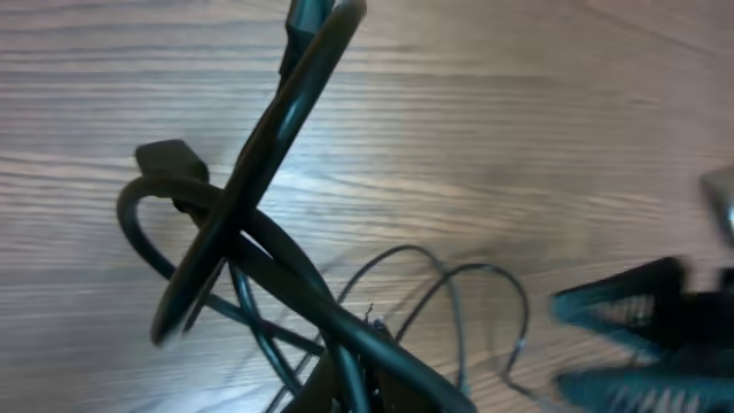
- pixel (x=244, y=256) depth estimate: 7.6 cm
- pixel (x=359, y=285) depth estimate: 31.4 cm
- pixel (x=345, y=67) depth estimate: 30.6 cm
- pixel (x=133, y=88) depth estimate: 24.8 cm
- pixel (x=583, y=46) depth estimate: 41.4 cm
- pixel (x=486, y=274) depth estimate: 36.6 cm
